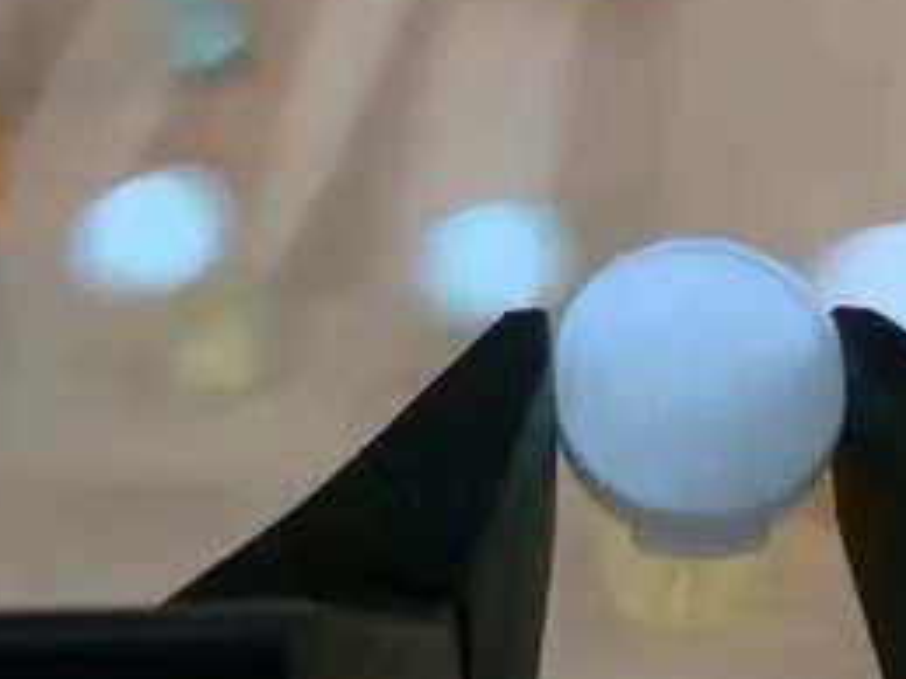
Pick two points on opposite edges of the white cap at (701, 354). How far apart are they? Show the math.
True size ≈ 2.8 cm
Opposite edges: (701, 239), (701, 554)
Apparent size = 554 − 239 = 315 px
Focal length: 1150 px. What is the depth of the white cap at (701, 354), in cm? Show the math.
Depth = focal length × true size ÷ apparent size = 1150 × 2.8 ÷ 315 = 10.2 cm
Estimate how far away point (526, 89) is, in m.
0.392
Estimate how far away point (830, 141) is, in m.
0.381
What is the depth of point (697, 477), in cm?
9.5
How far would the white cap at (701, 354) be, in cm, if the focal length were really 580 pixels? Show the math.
Depth = focal length × true size ÷ apparent size = 580 × 2.8 ÷ 315 = 5.2 cm
